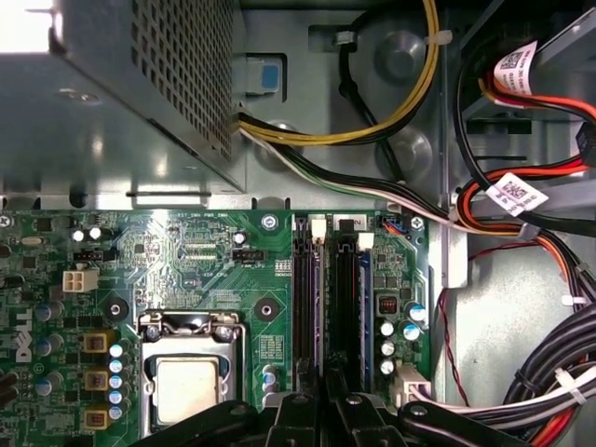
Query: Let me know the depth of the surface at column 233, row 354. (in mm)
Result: Approximately 177mm
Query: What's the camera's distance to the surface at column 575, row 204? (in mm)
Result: Approximately 103mm
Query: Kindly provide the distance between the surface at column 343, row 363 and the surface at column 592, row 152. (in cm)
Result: Approximately 12.2cm
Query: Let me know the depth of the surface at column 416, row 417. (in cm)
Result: Approximately 9.3cm
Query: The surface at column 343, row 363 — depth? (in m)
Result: Approximately 0.166m
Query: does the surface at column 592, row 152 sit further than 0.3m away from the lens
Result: No
